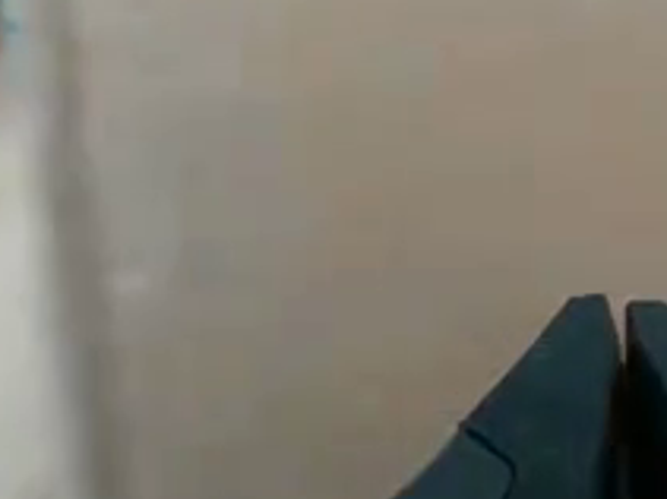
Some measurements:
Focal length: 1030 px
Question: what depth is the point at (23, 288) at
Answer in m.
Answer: 0.281 m.

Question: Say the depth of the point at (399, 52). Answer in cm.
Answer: 14.2 cm.

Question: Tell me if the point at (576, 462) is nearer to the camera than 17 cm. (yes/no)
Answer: Yes.

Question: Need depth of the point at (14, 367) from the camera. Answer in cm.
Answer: 27.2 cm.

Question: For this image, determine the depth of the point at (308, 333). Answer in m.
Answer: 0.126 m.

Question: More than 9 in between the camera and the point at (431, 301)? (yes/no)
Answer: No.

